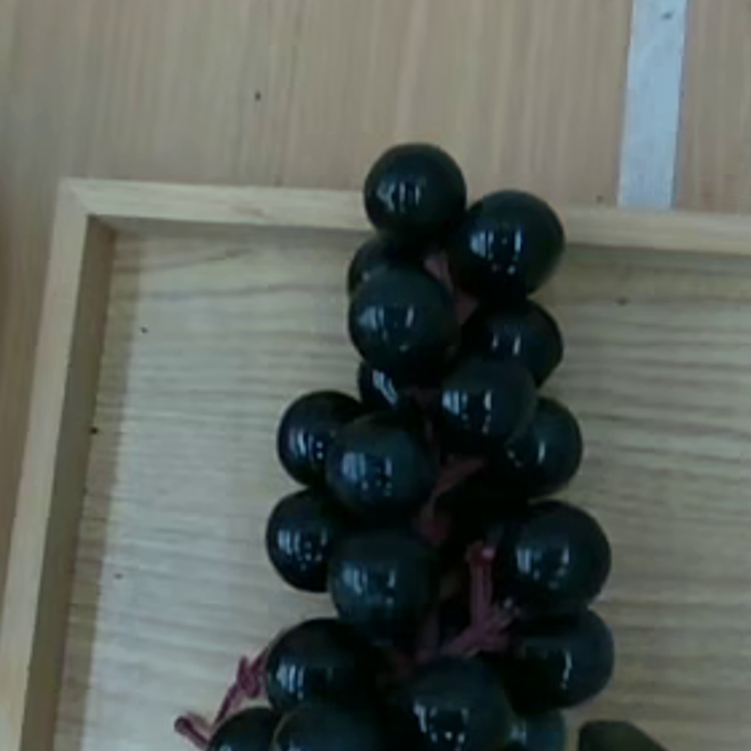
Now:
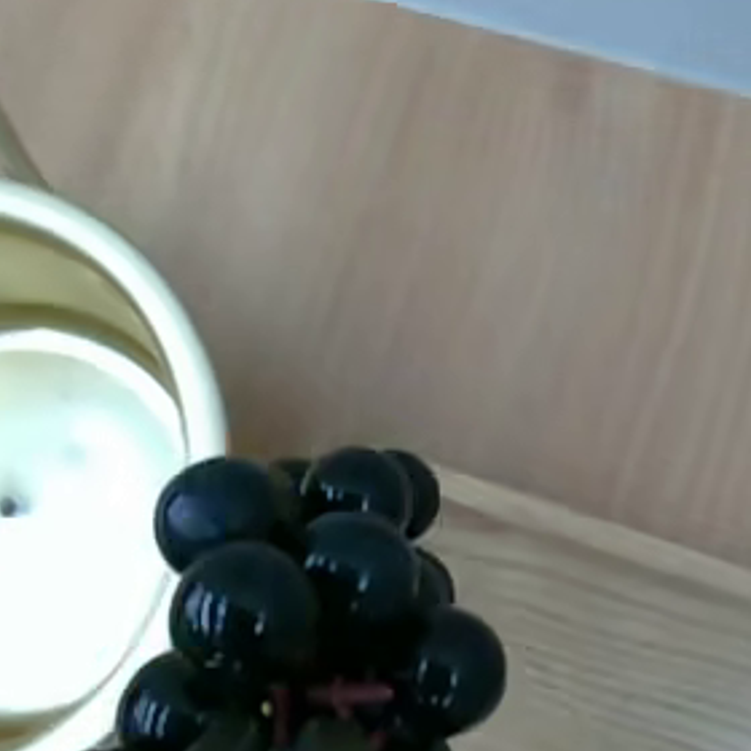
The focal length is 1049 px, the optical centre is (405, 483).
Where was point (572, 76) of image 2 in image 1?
out of view
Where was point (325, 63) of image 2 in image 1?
out of view
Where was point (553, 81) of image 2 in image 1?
out of view
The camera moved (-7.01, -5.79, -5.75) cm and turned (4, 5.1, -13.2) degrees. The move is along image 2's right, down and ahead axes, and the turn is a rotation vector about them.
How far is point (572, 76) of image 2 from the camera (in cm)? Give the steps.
Match in image 1: out of view, so can't triangulate
Estimated depth ~ 31.3 cm
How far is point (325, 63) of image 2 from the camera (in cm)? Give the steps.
Match in image 1: out of view, so can't triangulate
Estimated depth ~ 31.6 cm
